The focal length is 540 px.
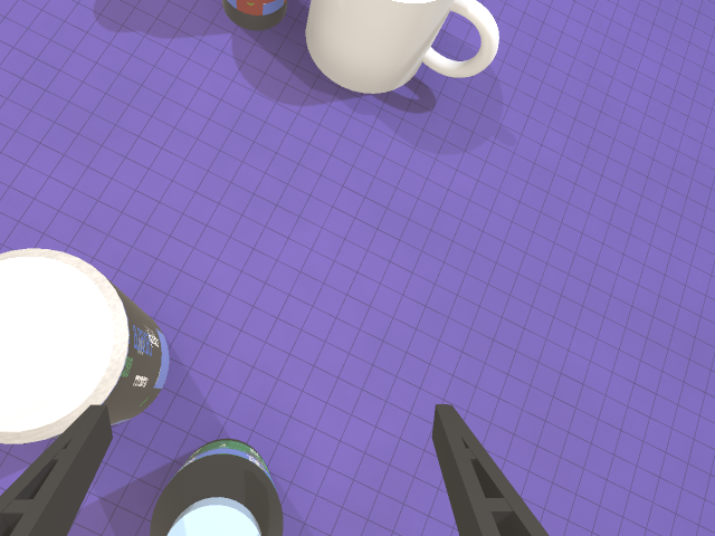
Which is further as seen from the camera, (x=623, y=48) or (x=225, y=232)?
(x=623, y=48)

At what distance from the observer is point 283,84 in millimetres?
349

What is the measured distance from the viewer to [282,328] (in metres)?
0.312

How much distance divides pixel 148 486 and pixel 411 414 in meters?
0.150

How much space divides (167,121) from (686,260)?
355mm

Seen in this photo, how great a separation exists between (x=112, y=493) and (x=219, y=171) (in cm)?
19.0

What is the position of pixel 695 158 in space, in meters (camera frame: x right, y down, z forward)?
(0.241, -0.079, 0.404)

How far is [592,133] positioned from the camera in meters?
0.390

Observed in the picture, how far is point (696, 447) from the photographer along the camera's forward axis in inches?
13.79

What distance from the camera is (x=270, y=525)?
185 mm

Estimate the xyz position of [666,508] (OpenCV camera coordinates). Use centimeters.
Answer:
(18.4, 14.4, 33.6)

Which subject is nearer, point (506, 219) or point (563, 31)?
point (506, 219)

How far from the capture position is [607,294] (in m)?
0.362

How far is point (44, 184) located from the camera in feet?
0.988

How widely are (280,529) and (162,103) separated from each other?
0.257 m

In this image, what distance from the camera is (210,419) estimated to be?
29.2 cm
